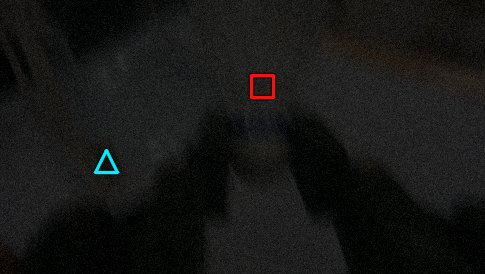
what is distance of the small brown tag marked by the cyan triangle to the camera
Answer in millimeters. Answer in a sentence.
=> Its depth is about 237 mm.
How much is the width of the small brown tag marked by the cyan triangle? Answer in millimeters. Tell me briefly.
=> Somewhere near 16 mm.
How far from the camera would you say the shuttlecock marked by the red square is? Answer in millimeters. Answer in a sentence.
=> It's 97 mm away.
